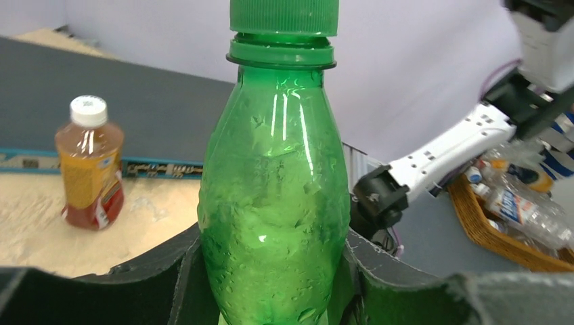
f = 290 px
Query: Which one's further back, the point at column 229, row 177 or the point at column 2, row 105? Tell me briefly.
Result: The point at column 2, row 105, by depth.
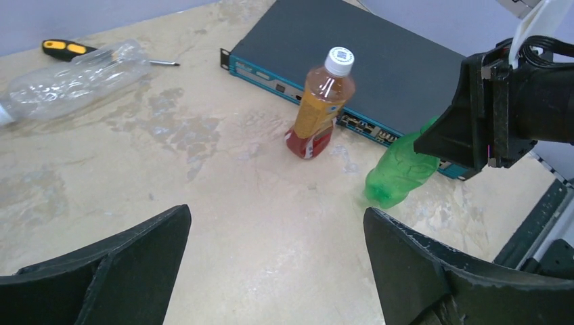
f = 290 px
Query: Which one's further back, the point at column 302, row 240 or the point at column 399, row 56? Tell me briefly.
Result: The point at column 399, row 56, by depth.
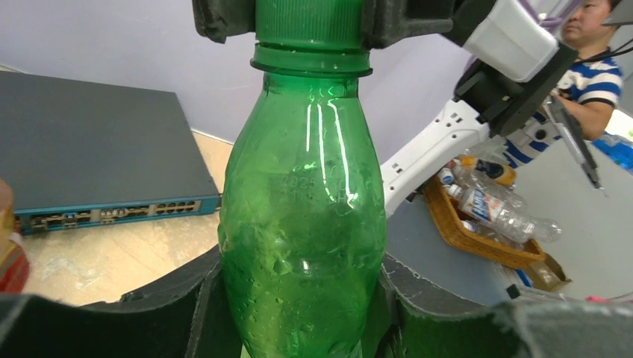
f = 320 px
Query: Which one's further back, the point at column 187, row 178 or the point at column 294, row 107? Tell me briefly.
Result: The point at column 187, row 178, by depth.
